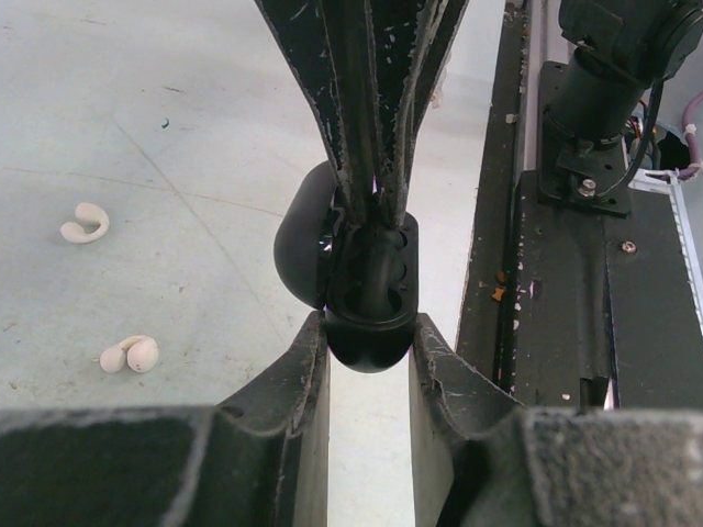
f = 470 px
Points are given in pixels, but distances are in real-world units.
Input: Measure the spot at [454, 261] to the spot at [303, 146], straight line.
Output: Just about 15.4cm.
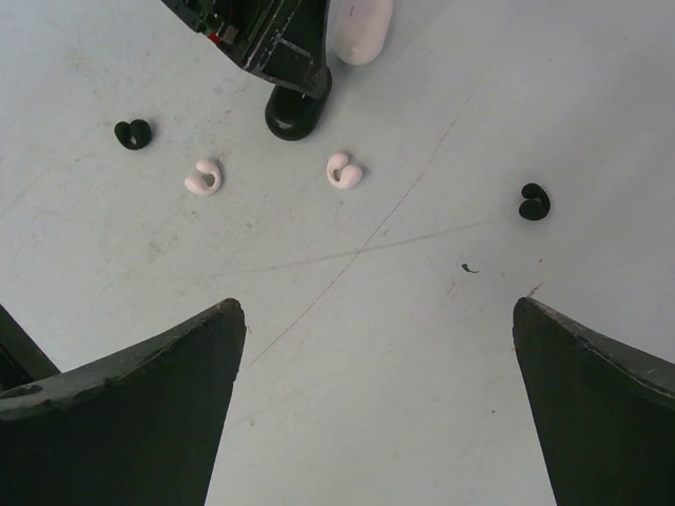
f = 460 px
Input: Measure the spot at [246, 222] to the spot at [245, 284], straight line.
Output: Just about 4.5cm.
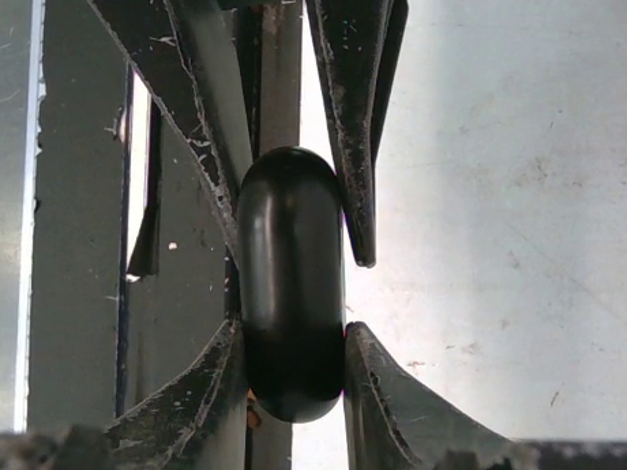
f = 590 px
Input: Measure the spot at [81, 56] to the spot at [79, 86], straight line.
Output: Just about 1.7cm.
